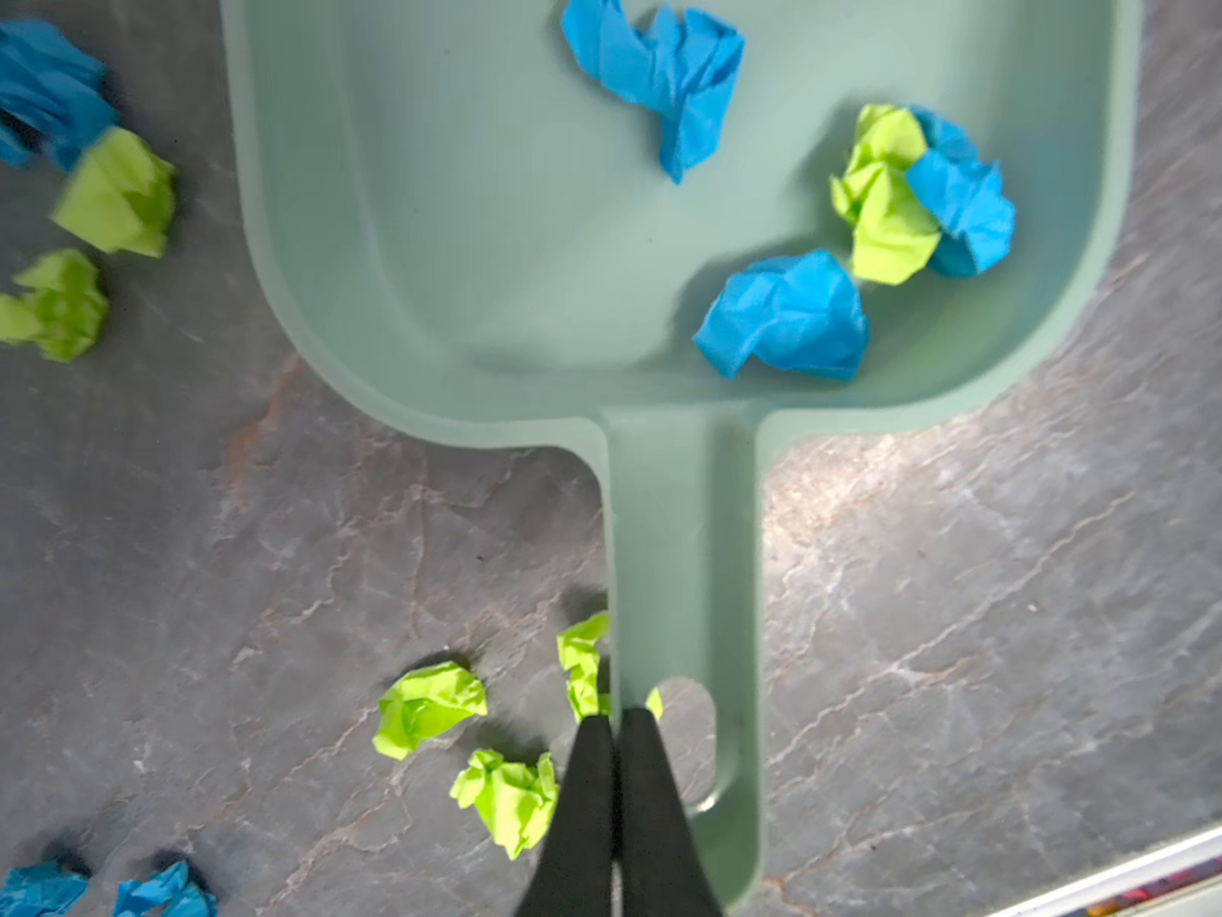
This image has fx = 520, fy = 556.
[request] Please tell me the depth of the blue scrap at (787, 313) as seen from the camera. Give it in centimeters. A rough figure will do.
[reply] 10 centimeters
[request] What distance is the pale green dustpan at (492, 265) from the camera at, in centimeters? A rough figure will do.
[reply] 12 centimeters
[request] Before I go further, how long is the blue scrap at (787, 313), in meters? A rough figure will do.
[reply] 0.03 meters
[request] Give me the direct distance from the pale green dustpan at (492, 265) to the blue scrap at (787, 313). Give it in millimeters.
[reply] 67 millimeters
